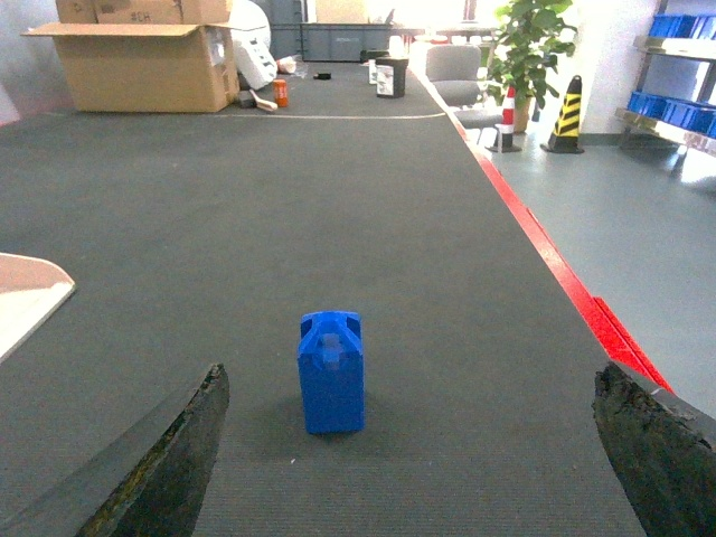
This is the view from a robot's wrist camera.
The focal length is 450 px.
camera depth of the surface at (320,299): 50.8 centimetres
straight-line distance the surface at (674,403) to the red strip @ (537,241): 60.0 centimetres
closer to camera (the surface at (674,403) vs the surface at (422,235)): the surface at (674,403)
the red strip @ (537,241) depth value: 65.1 centimetres
distance from camera to the surface at (482,389): 38.4 centimetres
farther from lens, the surface at (291,284) or the surface at (486,401): the surface at (291,284)
Euclidean the surface at (320,299)–the surface at (318,431): 19.1 centimetres
